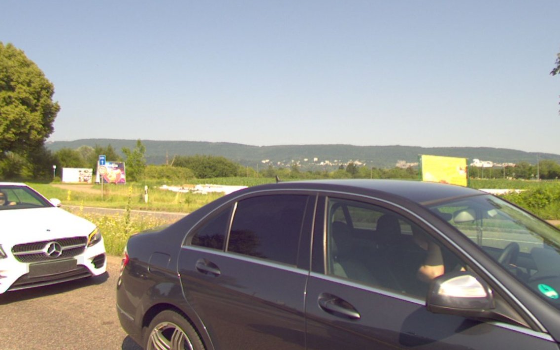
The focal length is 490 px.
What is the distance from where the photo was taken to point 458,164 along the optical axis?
1025 inches

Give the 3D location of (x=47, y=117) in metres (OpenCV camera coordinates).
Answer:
(-27.95, -6.71, 57.58)

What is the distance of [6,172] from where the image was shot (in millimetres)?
70598

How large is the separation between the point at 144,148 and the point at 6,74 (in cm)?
2239

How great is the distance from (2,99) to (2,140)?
4278mm

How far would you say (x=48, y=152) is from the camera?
225 feet

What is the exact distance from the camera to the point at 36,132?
54.6 metres

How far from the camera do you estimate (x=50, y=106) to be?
56124mm

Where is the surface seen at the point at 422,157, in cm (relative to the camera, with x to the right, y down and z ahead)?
(713, -85, 2496)

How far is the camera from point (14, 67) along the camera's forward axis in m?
53.5

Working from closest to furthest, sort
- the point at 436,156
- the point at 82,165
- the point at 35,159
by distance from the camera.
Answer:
the point at 436,156, the point at 35,159, the point at 82,165

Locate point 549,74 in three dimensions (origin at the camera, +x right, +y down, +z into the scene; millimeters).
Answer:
(13787, -5070, 25712)

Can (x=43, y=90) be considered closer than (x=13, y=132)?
No

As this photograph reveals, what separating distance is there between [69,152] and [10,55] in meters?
18.1

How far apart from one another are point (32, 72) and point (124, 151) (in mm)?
16911

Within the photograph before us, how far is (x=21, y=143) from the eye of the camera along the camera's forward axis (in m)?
54.1

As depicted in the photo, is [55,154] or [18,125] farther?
[55,154]

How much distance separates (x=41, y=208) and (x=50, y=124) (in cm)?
5536

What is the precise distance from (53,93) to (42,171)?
14940mm

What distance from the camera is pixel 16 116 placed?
5046 cm

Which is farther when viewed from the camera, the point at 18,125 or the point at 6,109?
the point at 18,125

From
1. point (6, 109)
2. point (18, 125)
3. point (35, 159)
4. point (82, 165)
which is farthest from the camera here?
point (82, 165)

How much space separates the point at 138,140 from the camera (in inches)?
2761
